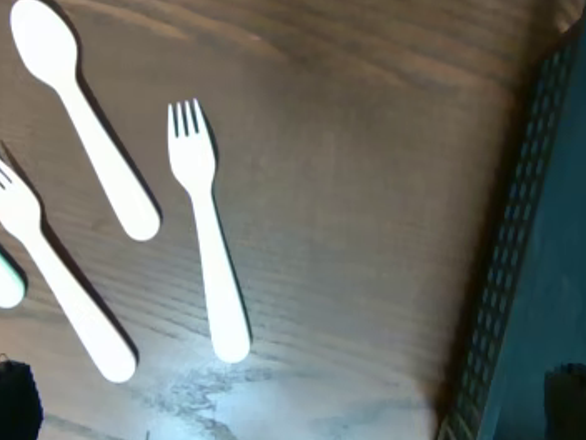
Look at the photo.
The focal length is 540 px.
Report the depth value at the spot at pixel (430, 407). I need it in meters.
around 0.336 m

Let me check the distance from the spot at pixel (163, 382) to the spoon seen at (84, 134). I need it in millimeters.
around 160 mm

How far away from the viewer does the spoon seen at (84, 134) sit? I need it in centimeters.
around 32.5 cm

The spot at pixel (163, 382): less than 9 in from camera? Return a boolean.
false

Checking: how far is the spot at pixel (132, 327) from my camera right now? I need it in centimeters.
around 33.3 cm

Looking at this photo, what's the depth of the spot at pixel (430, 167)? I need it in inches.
around 13.0 in

